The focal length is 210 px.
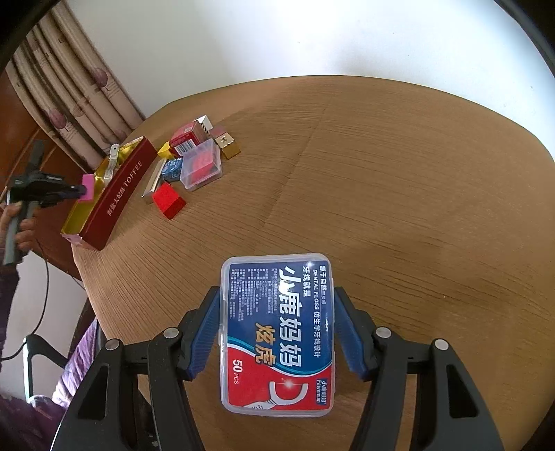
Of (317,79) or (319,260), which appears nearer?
(319,260)

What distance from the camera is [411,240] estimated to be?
0.496 feet

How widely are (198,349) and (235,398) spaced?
0.042m

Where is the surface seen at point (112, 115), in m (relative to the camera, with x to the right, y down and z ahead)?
(-0.842, -0.608, 0.719)

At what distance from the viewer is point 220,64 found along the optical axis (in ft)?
1.467

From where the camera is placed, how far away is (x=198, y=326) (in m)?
0.084

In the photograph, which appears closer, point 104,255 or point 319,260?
point 319,260

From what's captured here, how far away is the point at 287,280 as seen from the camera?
11.3 cm

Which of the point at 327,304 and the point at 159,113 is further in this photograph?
the point at 159,113

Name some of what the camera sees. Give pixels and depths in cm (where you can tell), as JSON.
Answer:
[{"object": "clear dental floss box", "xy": [278, 333]}, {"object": "round wooden table", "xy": [382, 191], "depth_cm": 18.4}, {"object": "tin", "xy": [118, 198], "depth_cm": 30.1}, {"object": "red block", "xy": [169, 201], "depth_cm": 24.4}]

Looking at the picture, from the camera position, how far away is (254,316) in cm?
10.6

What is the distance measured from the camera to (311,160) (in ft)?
0.764

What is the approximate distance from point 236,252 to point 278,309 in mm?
99

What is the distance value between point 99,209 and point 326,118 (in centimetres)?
38.9

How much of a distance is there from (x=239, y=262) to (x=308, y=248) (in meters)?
0.073

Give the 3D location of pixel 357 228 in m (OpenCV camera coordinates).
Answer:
(0.068, -0.005, 0.172)

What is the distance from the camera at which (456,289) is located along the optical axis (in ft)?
0.387

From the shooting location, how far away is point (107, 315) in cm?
20.3
